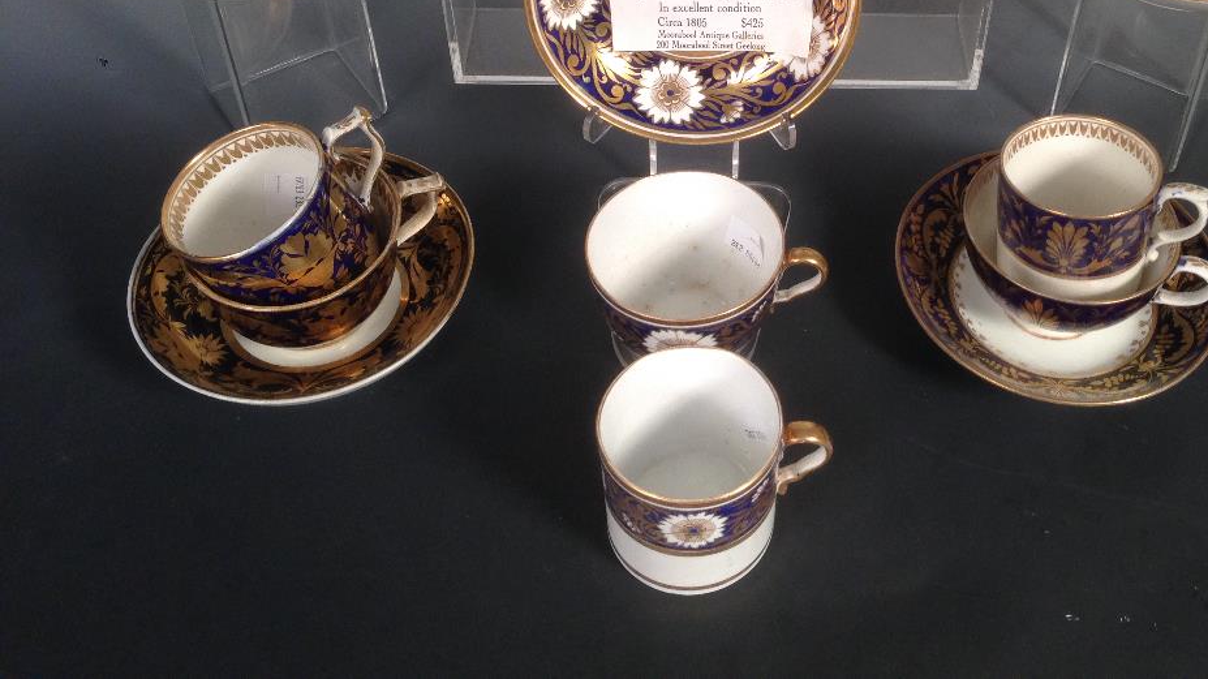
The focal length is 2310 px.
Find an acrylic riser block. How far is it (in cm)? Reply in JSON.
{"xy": [881, 51], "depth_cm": 106.1}
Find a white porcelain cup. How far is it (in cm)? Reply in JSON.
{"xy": [695, 465], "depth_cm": 85.1}
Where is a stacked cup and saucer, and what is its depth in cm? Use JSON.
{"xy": [297, 265], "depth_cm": 83.5}
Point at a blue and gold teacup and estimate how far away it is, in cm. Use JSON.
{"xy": [274, 211], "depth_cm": 88.0}
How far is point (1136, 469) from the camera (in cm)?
89.0
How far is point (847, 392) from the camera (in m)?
0.91
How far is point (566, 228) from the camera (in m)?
0.97
